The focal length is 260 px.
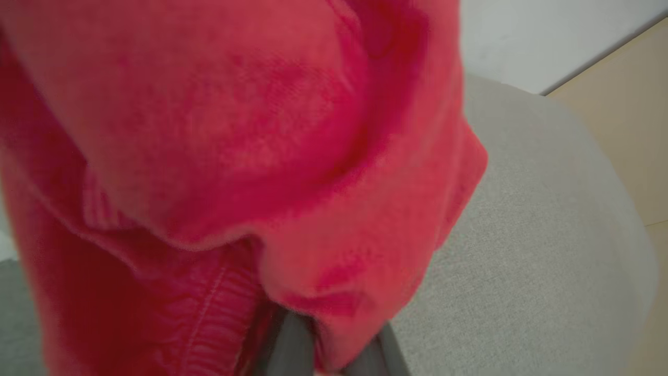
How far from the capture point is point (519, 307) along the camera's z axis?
195 mm

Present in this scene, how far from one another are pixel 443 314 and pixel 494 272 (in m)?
0.066

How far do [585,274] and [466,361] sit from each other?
0.194m

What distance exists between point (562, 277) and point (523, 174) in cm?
11.2

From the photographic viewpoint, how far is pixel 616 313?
0.246 meters

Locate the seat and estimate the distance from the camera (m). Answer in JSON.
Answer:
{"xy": [521, 261], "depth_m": 0.217}

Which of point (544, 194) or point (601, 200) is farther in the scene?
point (601, 200)

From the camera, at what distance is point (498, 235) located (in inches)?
8.61

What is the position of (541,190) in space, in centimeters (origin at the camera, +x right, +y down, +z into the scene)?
(23.2, -2.0, 27.8)

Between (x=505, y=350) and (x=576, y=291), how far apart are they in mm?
126

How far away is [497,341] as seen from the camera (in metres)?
0.175

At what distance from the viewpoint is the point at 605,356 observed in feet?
0.712

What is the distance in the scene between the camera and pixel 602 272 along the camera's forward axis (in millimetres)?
263

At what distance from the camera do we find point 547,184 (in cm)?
28.9

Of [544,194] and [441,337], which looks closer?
[441,337]

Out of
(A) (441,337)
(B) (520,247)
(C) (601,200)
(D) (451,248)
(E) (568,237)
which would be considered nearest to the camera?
(A) (441,337)

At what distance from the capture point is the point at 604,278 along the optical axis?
0.854 ft

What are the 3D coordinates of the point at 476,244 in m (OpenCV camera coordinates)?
(0.115, 0.029, 0.204)
